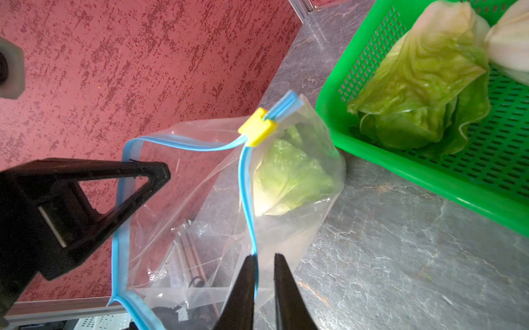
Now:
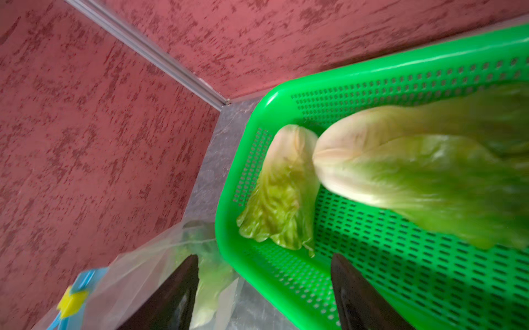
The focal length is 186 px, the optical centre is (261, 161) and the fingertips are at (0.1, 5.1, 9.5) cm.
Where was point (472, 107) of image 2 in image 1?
out of view
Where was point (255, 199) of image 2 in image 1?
[389, 76]
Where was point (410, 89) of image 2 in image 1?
out of view
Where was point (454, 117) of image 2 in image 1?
out of view
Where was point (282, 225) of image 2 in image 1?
[439, 100]
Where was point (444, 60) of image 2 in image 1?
out of view
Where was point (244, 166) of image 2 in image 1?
[361, 54]
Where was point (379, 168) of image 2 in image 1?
out of view
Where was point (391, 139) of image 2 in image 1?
out of view
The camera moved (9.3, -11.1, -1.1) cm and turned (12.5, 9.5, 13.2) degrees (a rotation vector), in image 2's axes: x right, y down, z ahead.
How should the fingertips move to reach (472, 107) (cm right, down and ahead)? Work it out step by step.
In image 1: out of view, so can't triangulate
Depth by eye ≈ 14.6 cm
Right of the camera ≈ 16.7 cm
Down from the camera ≈ -4.0 cm
From the fingertips = (right, down, depth) - fingertips = (16.7, -4.0, 14.6) - (0.1, 5.1, 9.5) = (16.6, -9.1, 5.1) cm
Would closing now pinch that exact spot? no
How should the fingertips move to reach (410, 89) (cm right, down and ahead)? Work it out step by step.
In image 1: out of view, so can't triangulate
Depth by eye ≈ 20.4 cm
Right of the camera ≈ 16.5 cm
Down from the camera ≈ -7.5 cm
From the fingertips = (right, down, depth) - fingertips = (16.5, -7.5, 20.4) - (0.1, 5.1, 9.5) = (16.4, -12.6, 10.9) cm
Would closing now pinch that exact spot? no
